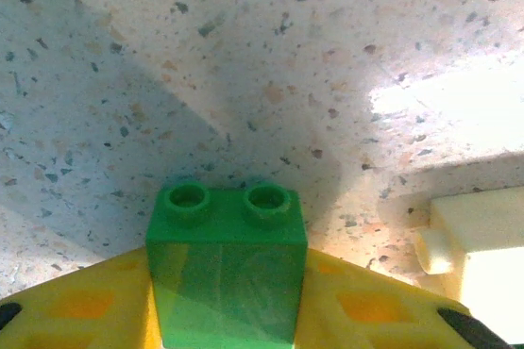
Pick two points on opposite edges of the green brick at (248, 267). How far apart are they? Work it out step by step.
Actual span ≈ 3.2 cm
Endpoints: (149, 266), (303, 268)
Apparent span = √((303 − 149)² + (268 − 266)²) = 154 px
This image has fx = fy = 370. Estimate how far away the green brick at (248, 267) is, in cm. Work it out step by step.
Depth = focal length × actual span ÷ apparent span = 370 × 3.2 ÷ 154 = 7.7 cm
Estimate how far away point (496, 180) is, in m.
0.077
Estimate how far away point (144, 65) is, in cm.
7.0
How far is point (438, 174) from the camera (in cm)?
7.8
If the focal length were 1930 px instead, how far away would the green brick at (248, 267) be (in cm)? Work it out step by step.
Depth = focal length × actual span ÷ apparent span = 1930 × 3.2 ÷ 154 = 40.1 cm
